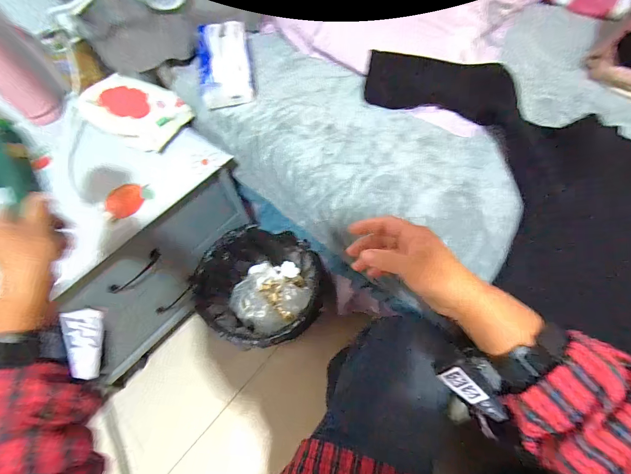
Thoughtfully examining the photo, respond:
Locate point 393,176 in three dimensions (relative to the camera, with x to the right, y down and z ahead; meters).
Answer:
(0.120, -0.093, 0.469)

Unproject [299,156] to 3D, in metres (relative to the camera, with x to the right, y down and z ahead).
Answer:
(-0.026, -0.133, 0.501)

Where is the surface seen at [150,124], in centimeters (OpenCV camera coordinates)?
(-29.8, -20.3, 55.1)

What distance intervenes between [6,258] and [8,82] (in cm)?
51.7

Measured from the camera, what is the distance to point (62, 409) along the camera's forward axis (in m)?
0.271

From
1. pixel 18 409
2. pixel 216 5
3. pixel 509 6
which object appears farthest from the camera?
pixel 509 6

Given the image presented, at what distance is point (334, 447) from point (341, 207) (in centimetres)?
32.8

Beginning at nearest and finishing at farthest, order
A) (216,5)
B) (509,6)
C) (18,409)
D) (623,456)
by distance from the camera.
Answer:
(623,456) → (18,409) → (216,5) → (509,6)

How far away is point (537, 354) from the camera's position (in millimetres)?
240

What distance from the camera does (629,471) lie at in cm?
20.0

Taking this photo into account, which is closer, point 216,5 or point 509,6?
point 216,5

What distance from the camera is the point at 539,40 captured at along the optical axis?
0.595m

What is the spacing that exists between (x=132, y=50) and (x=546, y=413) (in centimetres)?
74.8

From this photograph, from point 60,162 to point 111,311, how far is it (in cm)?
29.0

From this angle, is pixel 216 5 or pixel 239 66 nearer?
pixel 239 66

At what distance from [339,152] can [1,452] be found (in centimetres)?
48.9

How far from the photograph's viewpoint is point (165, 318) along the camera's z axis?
738 millimetres

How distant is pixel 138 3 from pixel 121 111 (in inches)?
6.89

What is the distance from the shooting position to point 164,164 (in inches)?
21.77

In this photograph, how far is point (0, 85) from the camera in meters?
0.570

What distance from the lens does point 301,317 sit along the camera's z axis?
24.79 inches

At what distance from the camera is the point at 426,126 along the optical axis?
0.510 m

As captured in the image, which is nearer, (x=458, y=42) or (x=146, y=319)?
(x=458, y=42)
